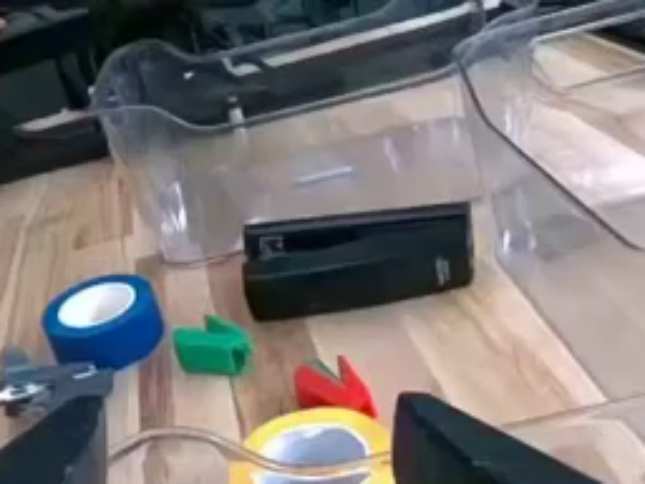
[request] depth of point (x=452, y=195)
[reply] 0.508m.
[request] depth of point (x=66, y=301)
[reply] 0.422m.
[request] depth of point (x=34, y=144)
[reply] 0.712m.
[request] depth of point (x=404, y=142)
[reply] 0.481m.
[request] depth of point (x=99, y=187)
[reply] 0.645m.
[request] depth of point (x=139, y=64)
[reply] 0.476m.
